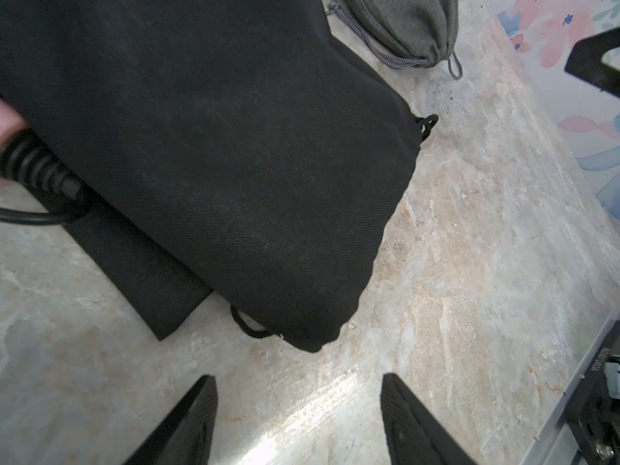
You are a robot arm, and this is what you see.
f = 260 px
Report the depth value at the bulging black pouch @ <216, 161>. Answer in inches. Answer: The bulging black pouch @ <216, 161> sits about 4.4 in away.
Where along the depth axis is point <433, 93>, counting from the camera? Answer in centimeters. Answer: 32.0 cm, roughly.
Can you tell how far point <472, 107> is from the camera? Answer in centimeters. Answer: Its depth is about 35.4 cm.
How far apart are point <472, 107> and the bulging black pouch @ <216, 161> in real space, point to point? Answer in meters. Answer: My estimate is 0.374 m.
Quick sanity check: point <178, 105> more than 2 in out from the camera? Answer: yes
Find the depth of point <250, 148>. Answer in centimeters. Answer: 12.2 cm or so.
